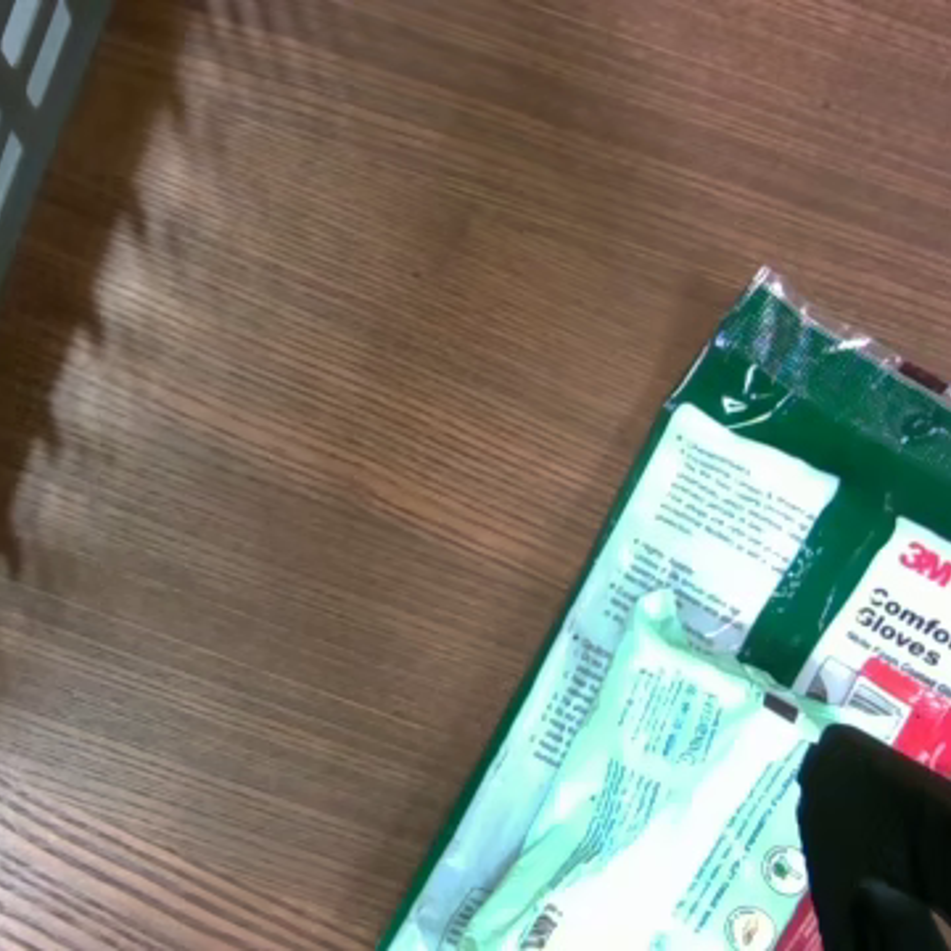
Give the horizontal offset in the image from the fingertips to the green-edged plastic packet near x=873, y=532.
6.1 in right
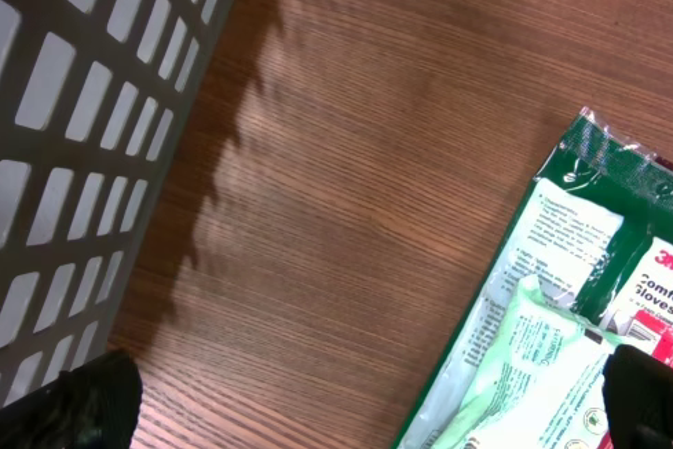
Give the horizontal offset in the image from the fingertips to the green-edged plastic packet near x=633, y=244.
5.9 in right
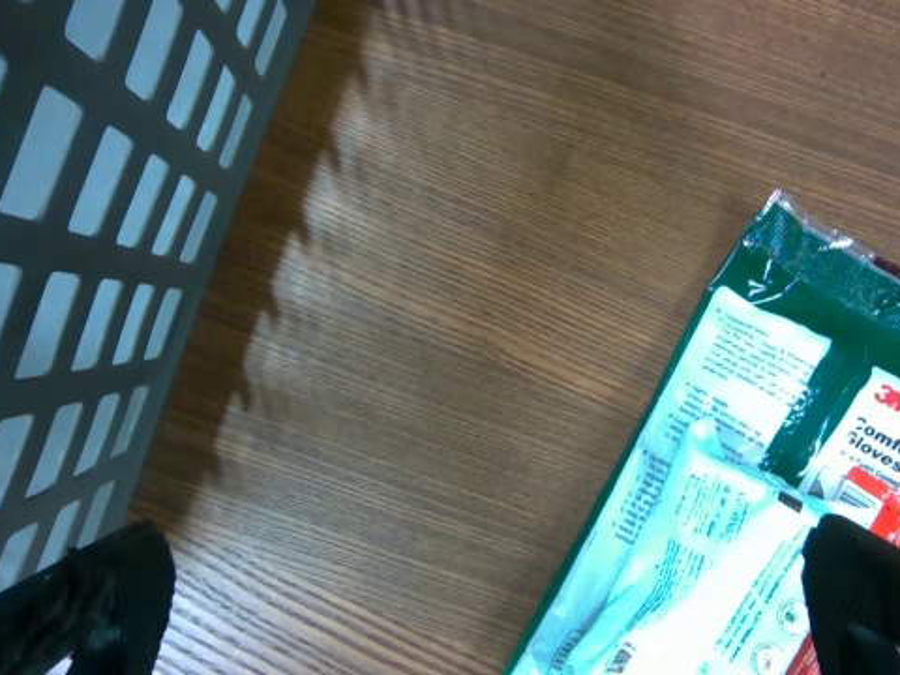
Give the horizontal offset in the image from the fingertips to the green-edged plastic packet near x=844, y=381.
5.9 in right
